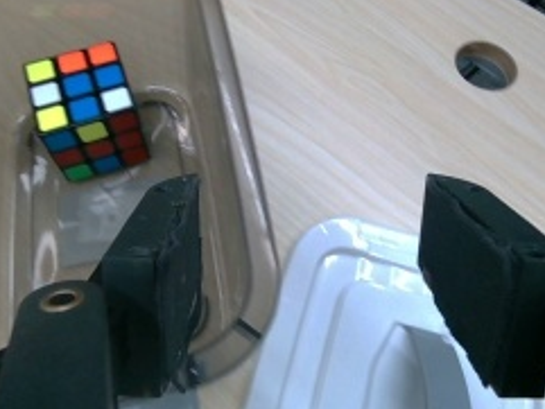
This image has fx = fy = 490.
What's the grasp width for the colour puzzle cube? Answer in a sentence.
Side to side, the width of the colour puzzle cube is about 5.3 centimeters.
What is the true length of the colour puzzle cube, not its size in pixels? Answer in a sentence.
Based on the photo, the length of the colour puzzle cube is estimated at 7.8 centimeters.
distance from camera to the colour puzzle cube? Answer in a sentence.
Relative to the camera, the colour puzzle cube sits at a depth of 28.4 centimeters.
